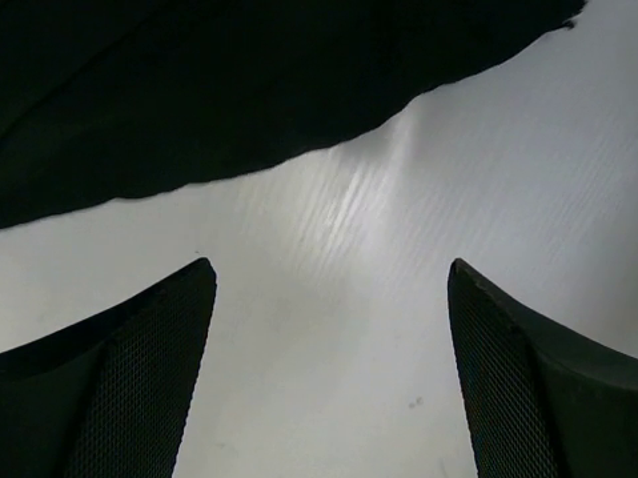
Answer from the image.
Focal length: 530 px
**how far is the black fabric at pixel (133, 39) off the gripper centerline, left or right?**
Left 0.08 metres.

**Need depth of the black fabric at pixel (133, 39) from the camera.**
Around 0.21 metres.

